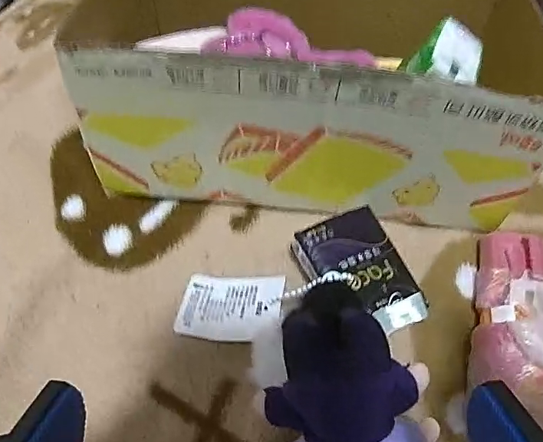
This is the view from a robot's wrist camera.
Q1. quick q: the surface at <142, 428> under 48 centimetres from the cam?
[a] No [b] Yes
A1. b

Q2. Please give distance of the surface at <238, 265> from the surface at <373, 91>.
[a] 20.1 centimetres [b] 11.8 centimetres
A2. b

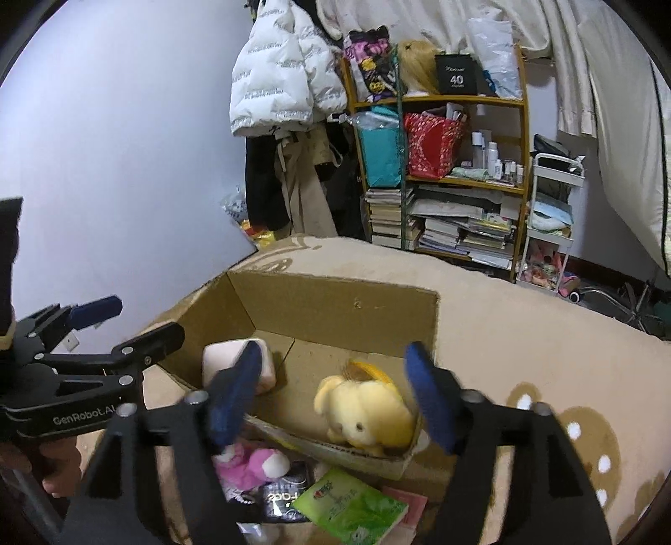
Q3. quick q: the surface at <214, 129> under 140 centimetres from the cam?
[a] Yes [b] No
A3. a

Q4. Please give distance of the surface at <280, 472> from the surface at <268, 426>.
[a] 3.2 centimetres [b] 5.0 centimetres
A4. b

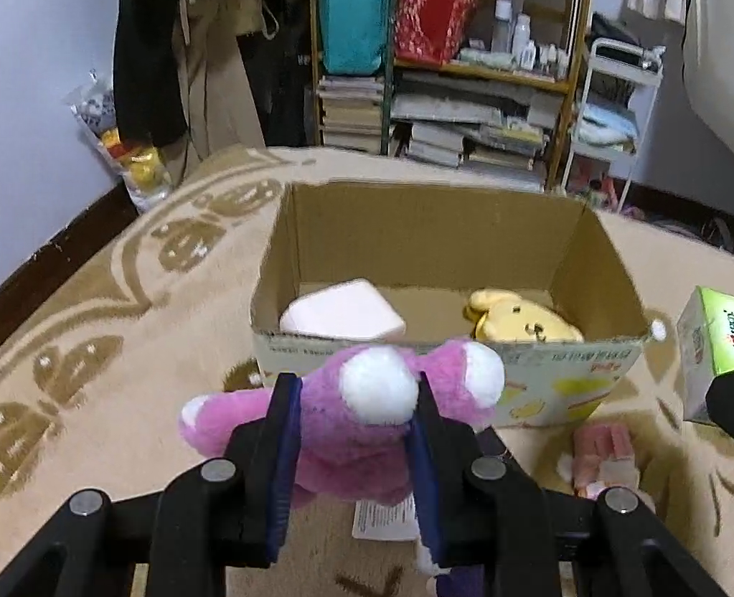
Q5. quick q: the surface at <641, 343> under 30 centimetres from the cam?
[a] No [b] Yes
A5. b

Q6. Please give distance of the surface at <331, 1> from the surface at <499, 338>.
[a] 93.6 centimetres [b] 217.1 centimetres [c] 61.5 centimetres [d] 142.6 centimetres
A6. a

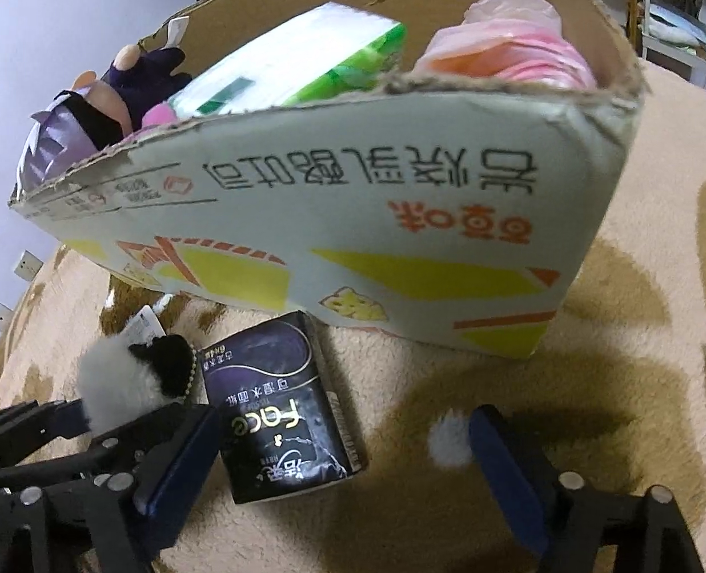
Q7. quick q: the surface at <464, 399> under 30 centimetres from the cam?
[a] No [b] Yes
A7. b

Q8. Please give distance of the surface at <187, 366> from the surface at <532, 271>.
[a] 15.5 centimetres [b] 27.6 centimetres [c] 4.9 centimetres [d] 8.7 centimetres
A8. a

